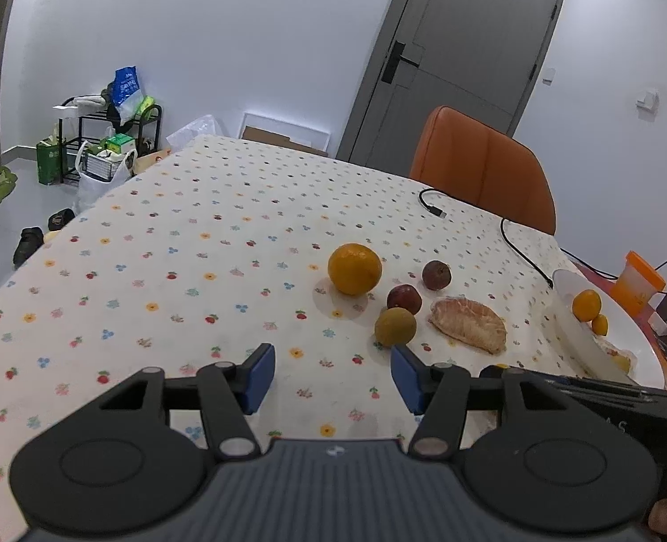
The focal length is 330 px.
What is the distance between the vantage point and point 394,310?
0.208 metres

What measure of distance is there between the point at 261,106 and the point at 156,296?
1.603m

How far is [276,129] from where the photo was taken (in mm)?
1560

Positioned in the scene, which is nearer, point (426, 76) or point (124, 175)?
point (124, 175)

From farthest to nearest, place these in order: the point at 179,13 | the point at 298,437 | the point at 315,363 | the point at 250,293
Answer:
the point at 179,13 > the point at 250,293 > the point at 315,363 > the point at 298,437

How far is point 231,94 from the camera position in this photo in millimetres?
1461

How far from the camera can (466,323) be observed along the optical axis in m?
0.235

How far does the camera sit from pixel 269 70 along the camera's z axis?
4.610ft

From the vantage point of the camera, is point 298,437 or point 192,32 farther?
point 192,32

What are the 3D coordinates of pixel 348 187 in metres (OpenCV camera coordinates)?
(0.020, -0.110, 0.425)

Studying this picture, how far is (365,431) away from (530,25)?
2048 mm

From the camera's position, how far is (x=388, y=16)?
4.059 ft

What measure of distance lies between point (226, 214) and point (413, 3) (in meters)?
1.628

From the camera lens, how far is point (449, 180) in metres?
0.622

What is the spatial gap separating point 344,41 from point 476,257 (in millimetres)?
1466

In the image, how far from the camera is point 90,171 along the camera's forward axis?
1228mm

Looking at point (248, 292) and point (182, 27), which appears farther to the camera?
point (182, 27)

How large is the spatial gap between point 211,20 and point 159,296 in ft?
5.617

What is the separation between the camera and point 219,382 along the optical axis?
0.289 feet

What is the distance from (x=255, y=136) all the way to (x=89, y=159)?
86.4cm

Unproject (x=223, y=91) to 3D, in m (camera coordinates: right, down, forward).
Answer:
(-0.565, -0.920, 1.446)

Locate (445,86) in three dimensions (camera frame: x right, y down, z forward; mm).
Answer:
(573, -949, 1442)

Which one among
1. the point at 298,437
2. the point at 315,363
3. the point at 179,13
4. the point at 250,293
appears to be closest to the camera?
the point at 298,437
